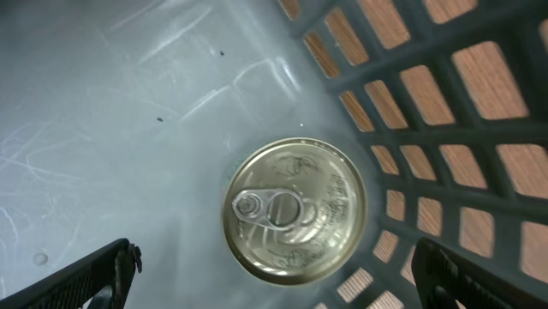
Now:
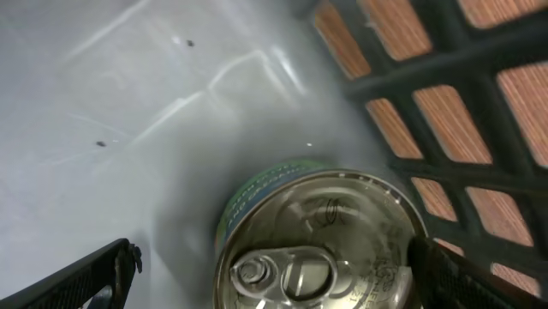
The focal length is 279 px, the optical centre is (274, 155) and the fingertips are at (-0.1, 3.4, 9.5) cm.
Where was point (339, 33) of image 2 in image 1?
[321, 49]
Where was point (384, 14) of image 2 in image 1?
[344, 38]
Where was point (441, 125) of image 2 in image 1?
[380, 105]
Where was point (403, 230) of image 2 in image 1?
[348, 179]
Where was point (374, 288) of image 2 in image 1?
[330, 220]
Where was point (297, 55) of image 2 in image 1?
[294, 63]
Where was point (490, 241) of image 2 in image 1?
[416, 183]
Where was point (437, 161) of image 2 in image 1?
[381, 131]
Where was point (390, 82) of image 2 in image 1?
[350, 80]
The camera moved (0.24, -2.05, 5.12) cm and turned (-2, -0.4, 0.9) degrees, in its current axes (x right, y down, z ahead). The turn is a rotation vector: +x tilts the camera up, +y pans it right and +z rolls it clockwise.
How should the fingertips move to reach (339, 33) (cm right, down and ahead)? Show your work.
In image 1: (321, 49)
Lens distortion: small
Without the rotation = (321, 49) rotated by (2, 0.4, -0.9) degrees = (322, 37)
Disparity in x = 322 - 339 = -17 px
Pixels from centre = 322 - 274 = 48 px
Depth = (focal length × move right - pixels from centre × move ahead) / disparity = (279 × 0.24 - 48 × 5.12) / (-17) = (66.96 - 245.76) / (-17) = -178.8 / (-17) = 10.5 cm
Right of the camera = (x - centre x) × depth / focal length = (339 - 274) × 10.5 / 279 = 2.4 cm
Down from the camera = (y - centre y) × depth / focal length = (33 - 155) × 10.5 / 279 = -4.6 cm
From the fingertips = (right, down, depth) - fingertips = (2.4, -4.6, 10.5) - (-0.1, 3.4, 9.5) = (2.5, -8.0, 1.0) cm
Between the fingers? no
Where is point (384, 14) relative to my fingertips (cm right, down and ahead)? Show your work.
In image 1: (344, 38)
Lens distortion: small
Without the rotation = (344, 38) rotated by (2, 0.4, -0.9) degrees = (345, 25)
Disparity in x = 345 - 384 = -39 px
Pixels from centre = 345 - 274 = 71 px
Depth = (focal length × move right - pixels from centre × move ahead) / disparity = (279 × 0.24 - 71 × 5.12) / (-39) = (66.96 - 363.52) / (-39) = -296.56 / (-39) = 7.6 cm
Right of the camera = (x - centre x) × depth / focal length = (384 - 274) × 7.6 / 279 = 3.0 cm
Down from the camera = (y - centre y) × depth / focal length = (14 - 155) × 7.6 / 279 = -3.8 cm
From the fingertips = (right, down, depth) - fingertips = (3.0, -3.8, 7.6) - (-0.1, 3.4, 9.5) = (3.1, -7.2, -1.9) cm
Between the fingers? no
